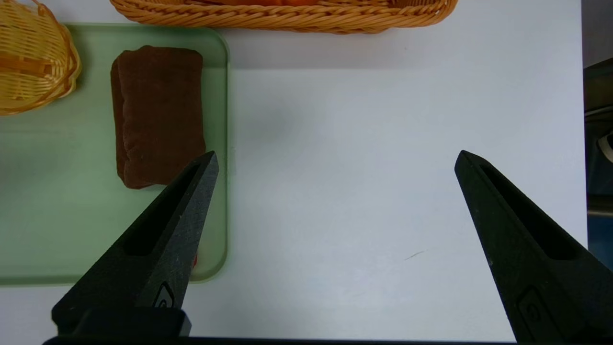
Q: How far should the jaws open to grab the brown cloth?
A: 85mm.
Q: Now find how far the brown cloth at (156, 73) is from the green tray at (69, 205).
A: 175mm.
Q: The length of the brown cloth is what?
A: 123mm.
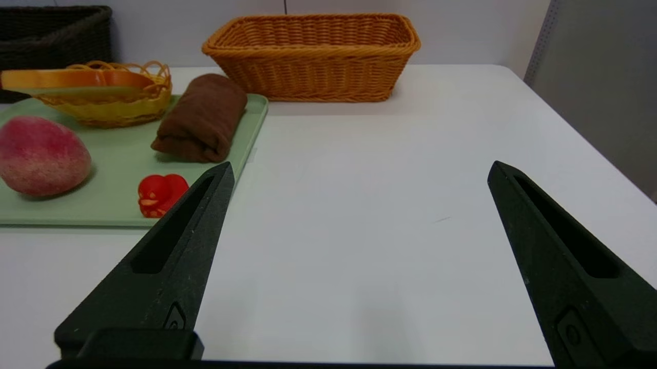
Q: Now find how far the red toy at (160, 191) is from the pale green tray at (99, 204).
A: 86mm.
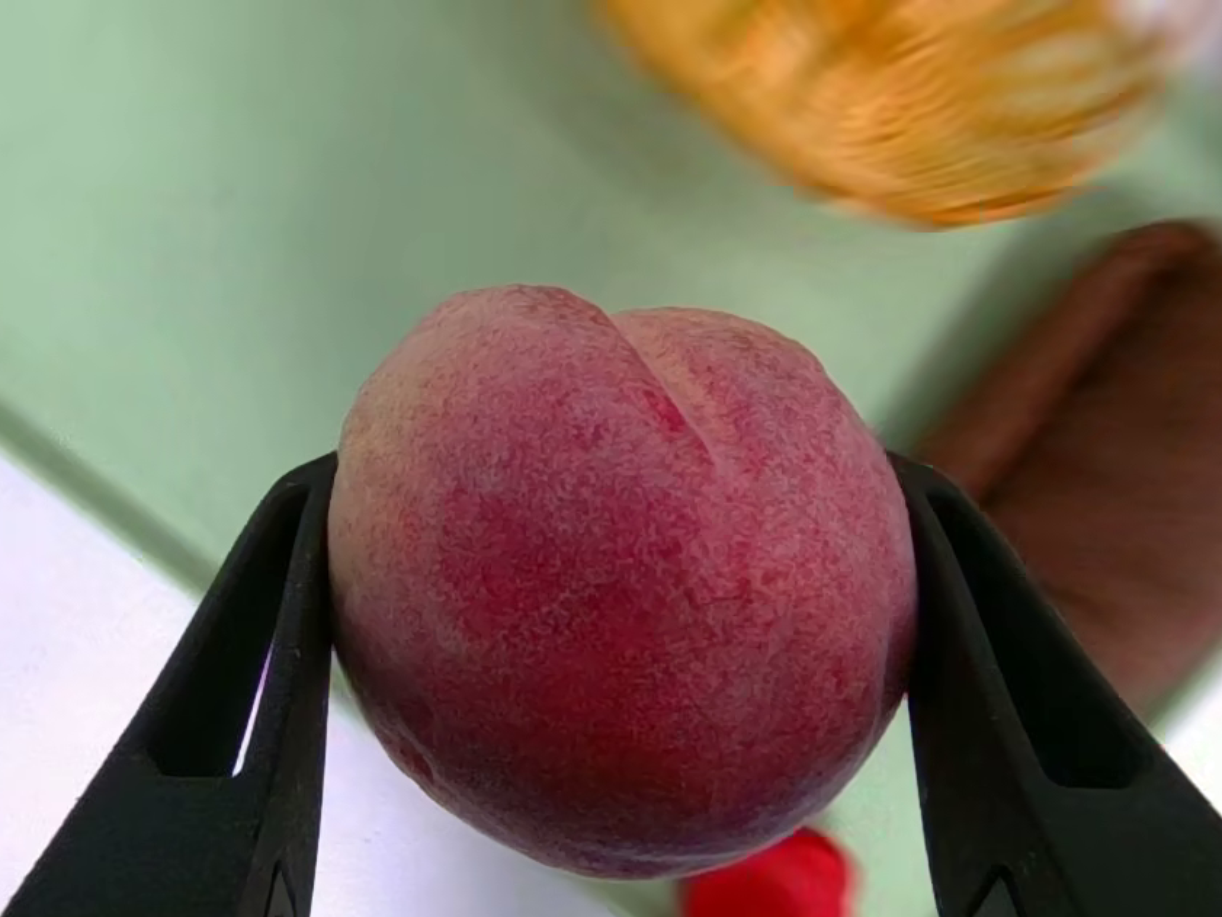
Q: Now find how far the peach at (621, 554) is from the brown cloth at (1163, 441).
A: 184mm.
